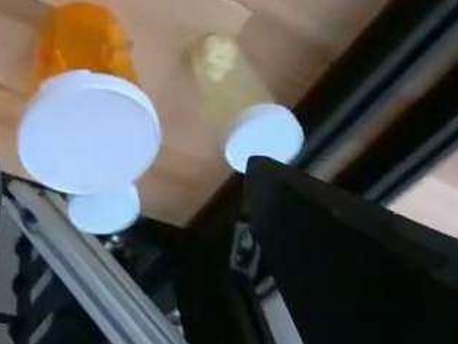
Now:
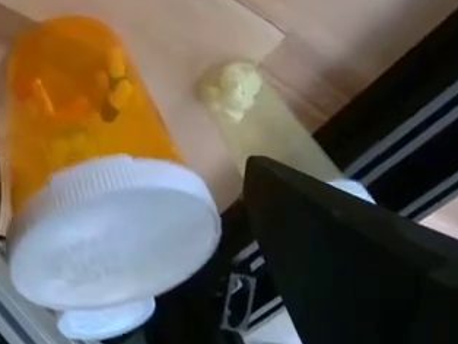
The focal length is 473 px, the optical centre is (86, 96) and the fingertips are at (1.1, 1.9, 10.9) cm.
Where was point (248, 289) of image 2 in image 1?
[254, 247]
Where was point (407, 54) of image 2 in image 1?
[370, 25]
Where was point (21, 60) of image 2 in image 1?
[44, 36]
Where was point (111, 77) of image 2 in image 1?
[109, 47]
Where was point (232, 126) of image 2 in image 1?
[212, 83]
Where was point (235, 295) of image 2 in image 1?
[241, 241]
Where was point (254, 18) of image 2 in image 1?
out of view
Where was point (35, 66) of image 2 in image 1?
[55, 40]
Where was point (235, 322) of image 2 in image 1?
[243, 265]
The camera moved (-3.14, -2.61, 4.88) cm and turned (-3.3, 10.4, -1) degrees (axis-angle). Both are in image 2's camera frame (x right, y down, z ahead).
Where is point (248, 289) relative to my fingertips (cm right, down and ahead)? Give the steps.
Match in image 1: (254, 247)
Lens distortion: small
Without the rotation = (254, 247) rotated by (3.3, -10.4, 1) degrees = (158, 213)
Disparity in x = 158 - 248 = -90 px
Pixels from centre = 158 - 86 = 72 px
Depth = (focal length * move right - pixels from centre * move ahead) / disparity = (473 * (-3.14) - 72 * 4.88) / (-90) = (-1485.22 - 351.36) / (-90) = -1836.58 / (-90) = 20.4 cm
Right of the camera = (x - centre x) * depth / focal length = (248 - 86) * 20.4 / 473 = 7.0 cm
Down from the camera = (y - centre y) * depth / focal length = (289 - 96) * 20.4 / 473 = 8.3 cm
From the fingertips = (right, down, depth) - fingertips = (7.0, 8.3, 20.4) - (1.1, 1.9, 10.9) = (5.9, 6.4, 9.5) cm
Between the fingers? no
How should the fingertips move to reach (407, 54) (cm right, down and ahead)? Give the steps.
Match in image 1: (370, 25)
Lens distortion: small
Without the rotation = (370, 25) rotated by (3.3, -10.4, 1) degrees = (267, 8)
Disparity in x = 267 - 407 = -140 px
Pixels from centre = 267 - 86 = 181 px
Depth = (focal length * move right - pixels from centre * move ahead) / disparity = (473 * (-3.14) - 181 * 4.88) / (-140) = (-1485.22 - 883.28) / (-140) = -2368.5 / (-140) = 16.9 cm
Right of the camera = (x - centre x) * depth / focal length = (407 - 86) * 16.9 / 473 = 11.5 cm
Down from the camera = (y - centre y) * depth / focal length = (54 - 96) * 16.9 / 473 = -1.5 cm
From the fingertips = (right, down, depth) - fingertips = (11.5, -1.5, 16.9) - (1.1, 1.9, 10.9) = (10.4, -3.4, 6.0) cm
Between the fingers? no
